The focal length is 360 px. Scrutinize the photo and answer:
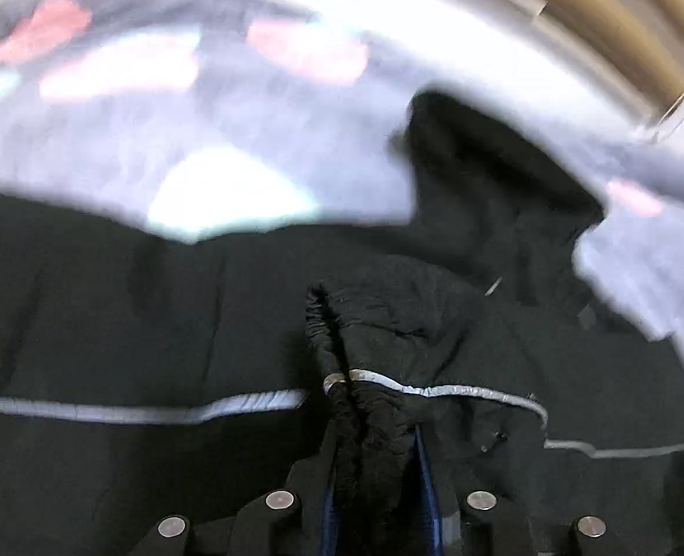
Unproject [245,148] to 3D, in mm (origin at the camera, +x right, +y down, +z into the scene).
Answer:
(-90, -121, 311)

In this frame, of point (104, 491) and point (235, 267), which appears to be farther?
point (235, 267)

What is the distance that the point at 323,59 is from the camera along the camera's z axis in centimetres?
49.0

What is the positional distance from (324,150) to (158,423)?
0.284 m

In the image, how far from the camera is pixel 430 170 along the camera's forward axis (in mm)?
340

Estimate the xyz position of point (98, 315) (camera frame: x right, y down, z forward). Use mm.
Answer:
(-115, 12, 141)

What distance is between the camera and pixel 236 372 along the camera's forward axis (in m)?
0.162

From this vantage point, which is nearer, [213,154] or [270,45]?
[213,154]

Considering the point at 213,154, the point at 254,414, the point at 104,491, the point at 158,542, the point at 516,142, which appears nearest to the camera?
the point at 158,542

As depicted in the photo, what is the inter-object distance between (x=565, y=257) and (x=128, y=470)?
39.9 cm

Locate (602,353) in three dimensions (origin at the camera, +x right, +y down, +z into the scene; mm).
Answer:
(240, 61, 266)

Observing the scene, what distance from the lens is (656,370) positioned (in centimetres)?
26.8

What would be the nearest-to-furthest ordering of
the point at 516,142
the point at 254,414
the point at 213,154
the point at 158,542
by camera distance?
1. the point at 158,542
2. the point at 254,414
3. the point at 213,154
4. the point at 516,142

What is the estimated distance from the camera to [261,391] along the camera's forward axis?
0.160 m

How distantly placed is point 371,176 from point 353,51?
34.9 centimetres

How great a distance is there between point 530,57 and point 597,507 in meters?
0.810

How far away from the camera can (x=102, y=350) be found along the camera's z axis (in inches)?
5.33

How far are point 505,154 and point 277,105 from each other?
254mm

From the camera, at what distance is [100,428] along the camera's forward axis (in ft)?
0.389

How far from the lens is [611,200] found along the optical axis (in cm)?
52.1

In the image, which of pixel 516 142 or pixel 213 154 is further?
pixel 516 142

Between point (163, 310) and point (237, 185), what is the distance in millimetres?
141

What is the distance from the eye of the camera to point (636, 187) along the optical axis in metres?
0.565
